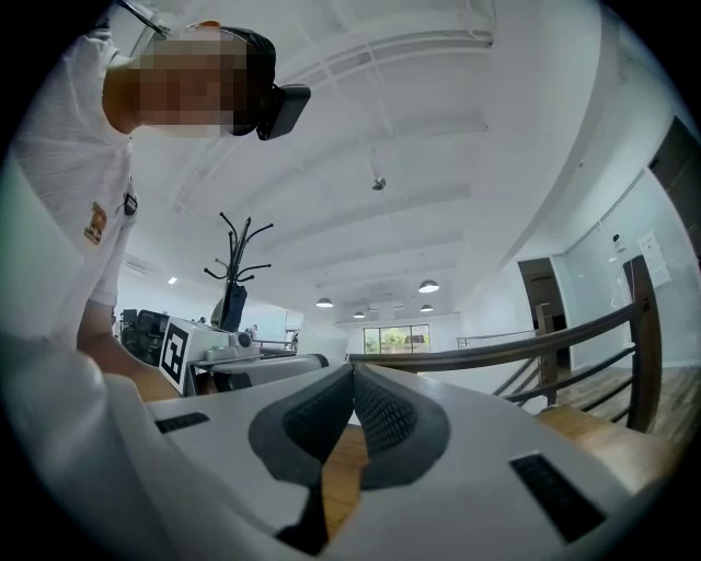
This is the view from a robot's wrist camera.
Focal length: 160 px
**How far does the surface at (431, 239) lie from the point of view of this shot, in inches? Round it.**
About 173 in from the camera.

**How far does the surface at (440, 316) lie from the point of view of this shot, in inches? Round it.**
About 280 in from the camera.

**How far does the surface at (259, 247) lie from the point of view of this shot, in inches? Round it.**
About 188 in from the camera.

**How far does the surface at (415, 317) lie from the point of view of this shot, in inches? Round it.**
About 294 in from the camera.

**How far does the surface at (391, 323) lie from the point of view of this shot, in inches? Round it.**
About 304 in from the camera.

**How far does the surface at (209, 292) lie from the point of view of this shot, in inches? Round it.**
About 246 in from the camera.

